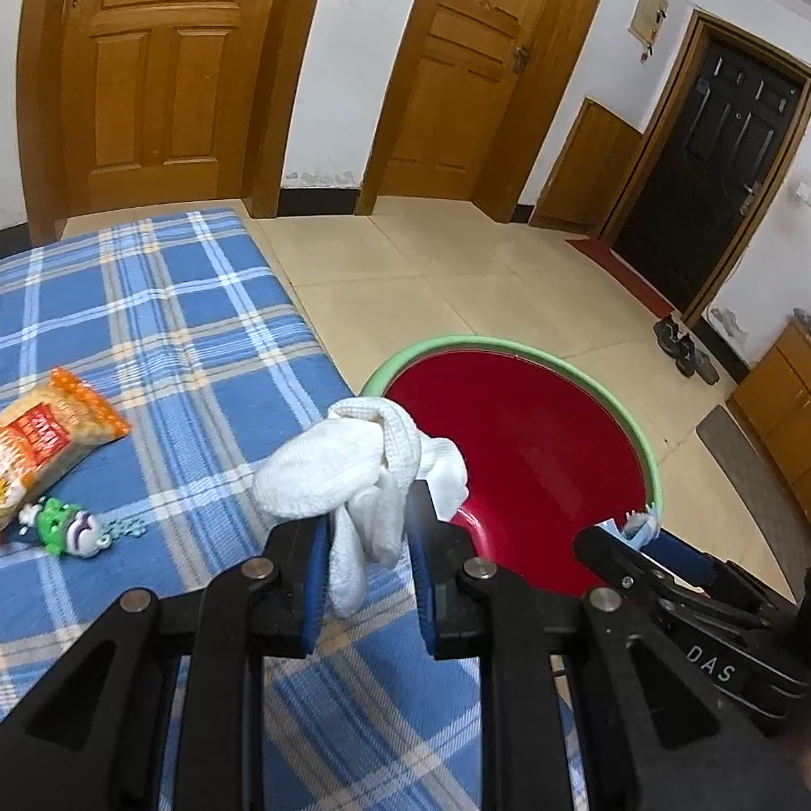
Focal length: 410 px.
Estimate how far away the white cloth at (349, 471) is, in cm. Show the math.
Real size ~ 3.7 cm
Edge pixels: (313, 425), (402, 537)
Size in pixels = sqrt((402 - 313)**2 + (537 - 425)**2) = 143 px
Distance = focal length * real size / size in pixels = 410 * 3.7 / 143 = 10.6 cm
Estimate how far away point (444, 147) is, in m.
1.819
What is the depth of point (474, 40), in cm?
136.6
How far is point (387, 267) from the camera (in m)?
1.436
